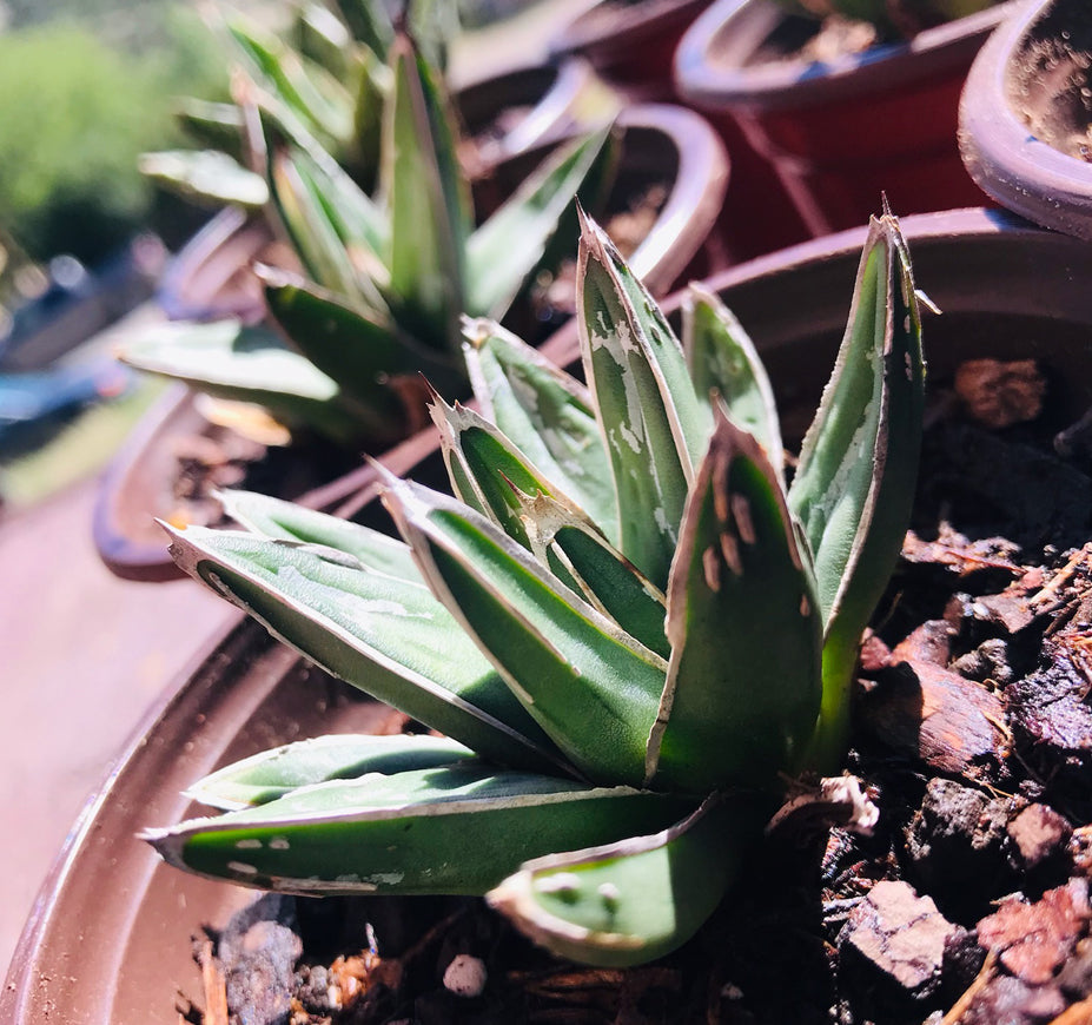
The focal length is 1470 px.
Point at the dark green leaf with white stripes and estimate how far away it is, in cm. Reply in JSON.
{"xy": [409, 833], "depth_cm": 19.1}
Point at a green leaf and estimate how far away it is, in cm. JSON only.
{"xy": [865, 463], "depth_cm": 20.6}
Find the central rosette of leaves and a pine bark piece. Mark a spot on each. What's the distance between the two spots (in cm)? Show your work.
Central rosette of leaves: at (584, 621), depth ≈ 19.1 cm
Pine bark piece: at (938, 720), depth ≈ 21.3 cm
Difference in the image plane ≈ 5.4 cm
Depth difference = 21.3 − 19.1 = 2.2 cm
Straight-line distance = √(difference in the image plane² + depth difference²) = √(5.4² + 2.2²) = 5.8 cm
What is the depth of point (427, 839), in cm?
19.1
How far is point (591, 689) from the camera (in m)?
0.190
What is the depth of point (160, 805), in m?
0.244
